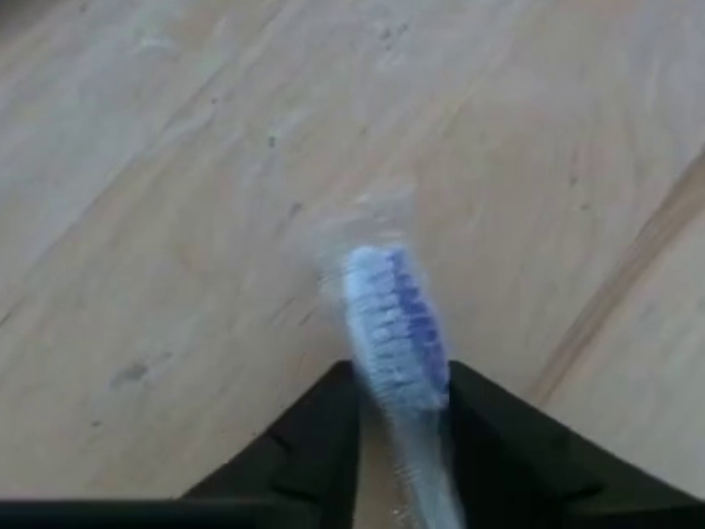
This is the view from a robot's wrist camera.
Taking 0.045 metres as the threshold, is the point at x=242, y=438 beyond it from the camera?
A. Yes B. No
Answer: A
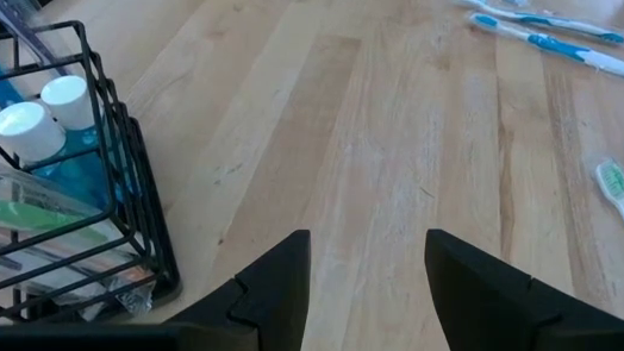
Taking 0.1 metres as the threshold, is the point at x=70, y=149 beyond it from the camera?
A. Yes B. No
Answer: A
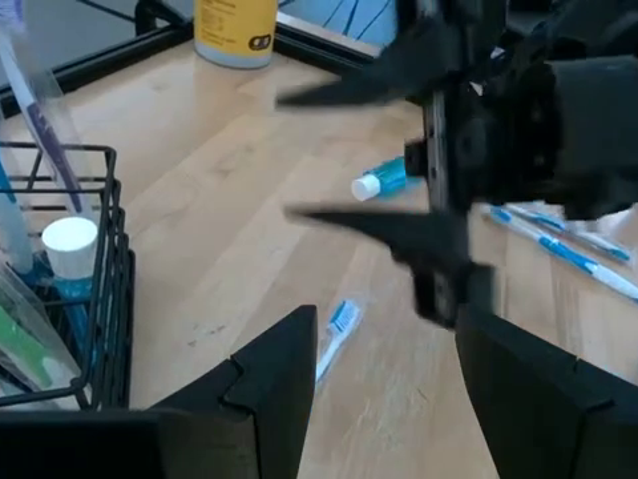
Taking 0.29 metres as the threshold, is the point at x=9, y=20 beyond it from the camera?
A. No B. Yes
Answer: A
